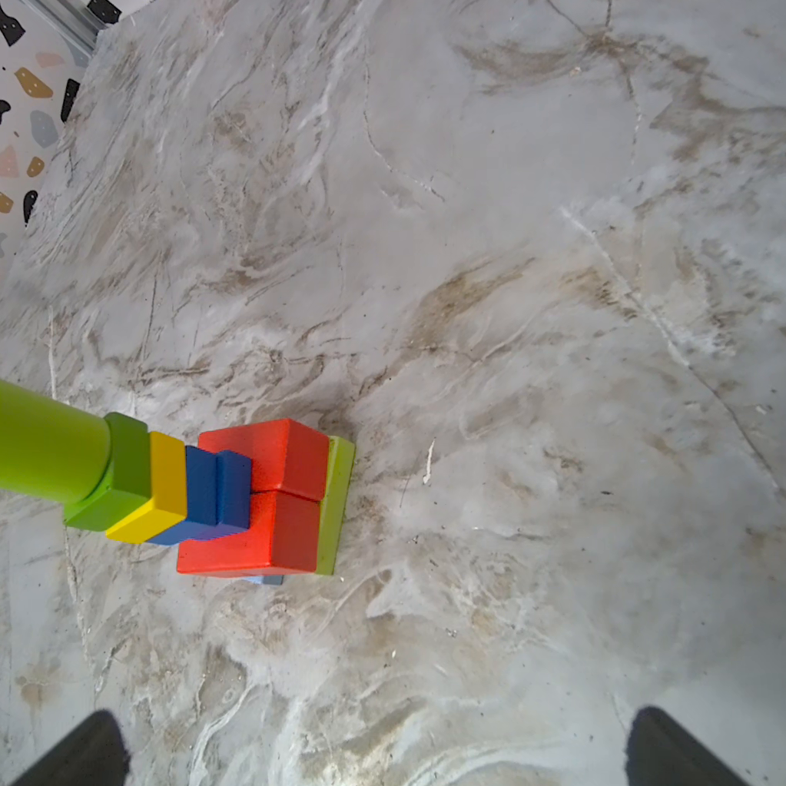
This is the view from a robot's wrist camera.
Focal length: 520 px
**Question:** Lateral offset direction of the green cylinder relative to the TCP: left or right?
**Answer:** Left.

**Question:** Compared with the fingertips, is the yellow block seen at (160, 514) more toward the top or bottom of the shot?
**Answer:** Top.

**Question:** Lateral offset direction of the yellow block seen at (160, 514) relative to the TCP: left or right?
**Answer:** Left.

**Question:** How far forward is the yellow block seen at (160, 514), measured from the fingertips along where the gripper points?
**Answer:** Around 9.5 cm.

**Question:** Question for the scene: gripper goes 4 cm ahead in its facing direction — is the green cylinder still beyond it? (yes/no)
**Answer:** Yes.

